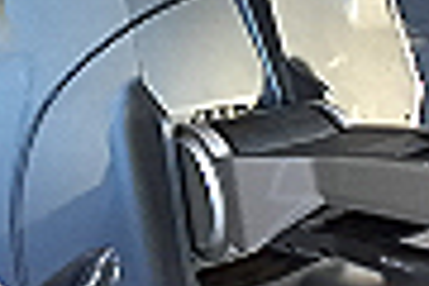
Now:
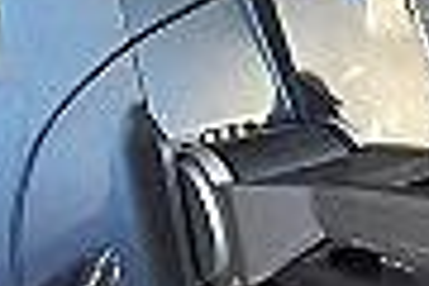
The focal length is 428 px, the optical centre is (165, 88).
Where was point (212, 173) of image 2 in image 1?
[212, 146]
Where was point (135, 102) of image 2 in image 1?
[135, 80]
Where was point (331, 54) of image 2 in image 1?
[317, 43]
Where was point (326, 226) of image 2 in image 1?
[326, 193]
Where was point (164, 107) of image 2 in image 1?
[160, 86]
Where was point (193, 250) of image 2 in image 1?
[188, 221]
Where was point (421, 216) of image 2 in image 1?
[421, 176]
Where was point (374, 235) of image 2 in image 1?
[373, 199]
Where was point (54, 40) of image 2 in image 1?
[57, 15]
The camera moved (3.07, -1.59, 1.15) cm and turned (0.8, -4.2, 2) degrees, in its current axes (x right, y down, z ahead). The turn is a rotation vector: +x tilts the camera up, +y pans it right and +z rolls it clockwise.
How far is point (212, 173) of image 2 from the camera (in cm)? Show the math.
Match in image 1: (212, 146)
Lens distortion: small
Without the rotation = (212, 146) rotated by (-0.8, 4.2, -2) degrees = (246, 151)
Disparity in x = 246 - 212 = 34 px
Pixels from centre = 246 - 165 = 81 px
Depth = (focal length * move right - pixels from centre * move ahead) / disparity = (428 * 3.07 - 81 * 1.15) / 34 = (1313.96 - 93.15) / 34 = 1220.81 / 34 = 35.9 cm
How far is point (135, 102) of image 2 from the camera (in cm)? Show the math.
Match in image 1: (135, 80)
Lens distortion: small
Without the rotation = (135, 80) rotated by (-0.8, 4.2, -2) degrees = (166, 86)
Disparity in x = 166 - 135 = 31 px
Pixels from centre = 166 - 165 = 1 px
Depth = (focal length * move right - pixels from centre * move ahead) / disparity = (428 * 3.07 - 1 * 1.15) / 31 = (1313.96 - 1.15) / 31 = 1312.81 / 31 = 42.3 cm
